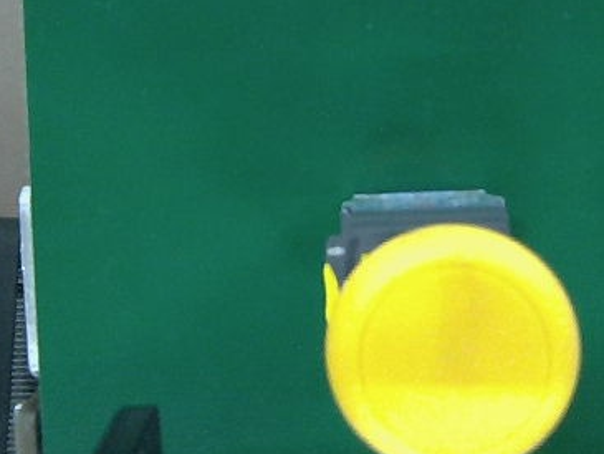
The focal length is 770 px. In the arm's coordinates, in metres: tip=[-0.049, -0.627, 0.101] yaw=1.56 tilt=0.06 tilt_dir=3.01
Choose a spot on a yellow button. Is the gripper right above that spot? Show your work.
Yellow button: pixel (452, 335)
Spot straight below the gripper: (389, 418)
Gap right in the image: about 0.011 m
Gap up in the image: about 0.024 m
Image right, in the arm's axes = (cos(yaw), sin(yaw)) = (cos(1.56), sin(1.56)) = (0.011, 1.000)
Image up, in the arm's axes = (-sin(yaw), cos(yaw)) = (-1.000, 0.011)
Move = gap right * image right + gap up * image up = 0.011 * (0.011, 1.000) + 0.024 * (-1.000, 0.011) = (-0.024, 0.011) m
Goal = tip + move = (-0.049, -0.627) + (-0.024, 0.011) = (-0.073, -0.616) m
Length of the move = sqrt((-0.024)^2 + 0.011^2) = 0.026 m
Lined up (within 0.02 m)? 0.026 >= 0.02, so no
